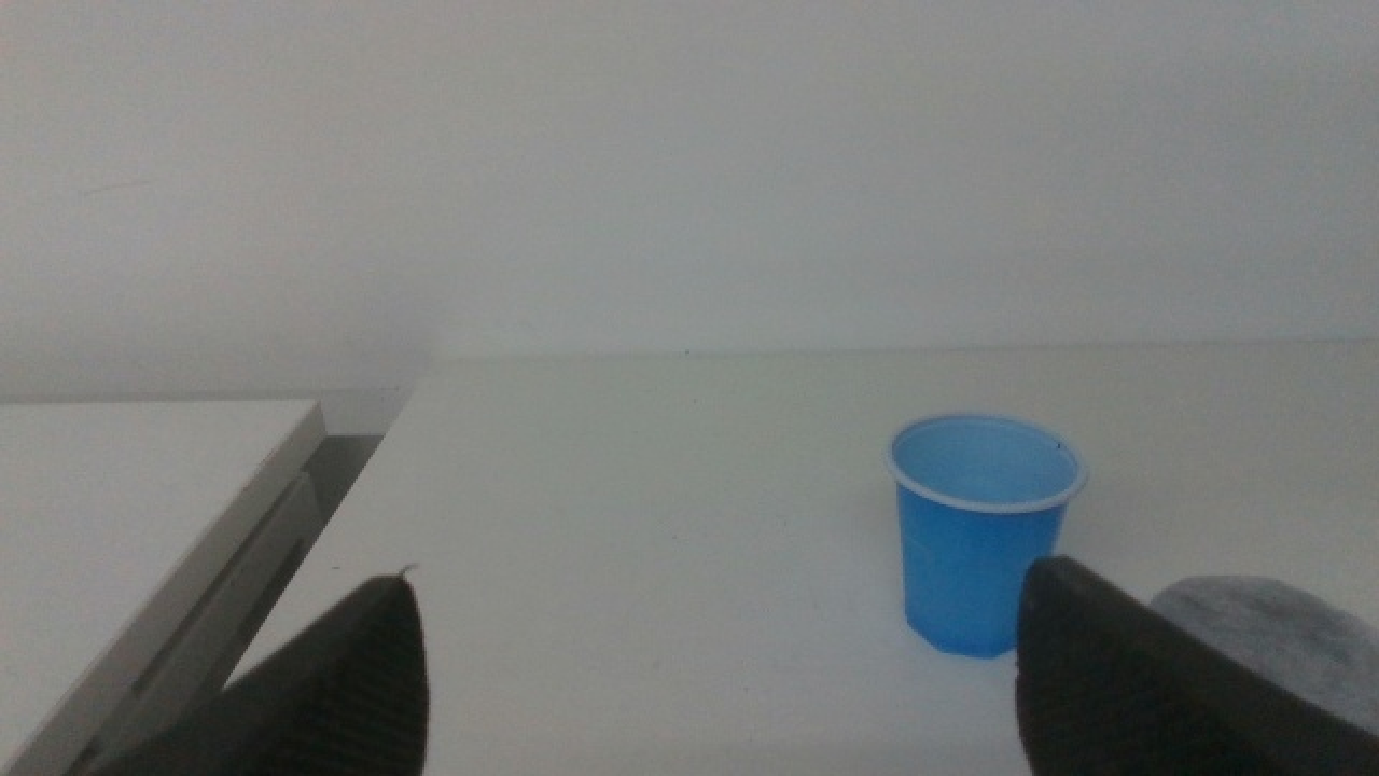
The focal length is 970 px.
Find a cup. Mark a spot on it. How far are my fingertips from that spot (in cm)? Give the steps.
Where the fingertips would meet: pixel (730, 627), depth ≈ 11.9 cm
Cup: pixel (987, 473), depth ≈ 39.4 cm
Forward = object depth - fingertip depth = 39.4 - 11.9 = 27.5 cm
Right of the fingertips ≈ 11.2 cm
Down from the fingertips ≈ 0.4 cm
Total distance = √(forward² + right² + down²) = √(27.5² + 11.2² + 0.4²) = 29.7 cm
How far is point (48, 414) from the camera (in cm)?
61.4
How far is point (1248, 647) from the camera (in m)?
0.361
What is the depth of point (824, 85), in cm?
56.9
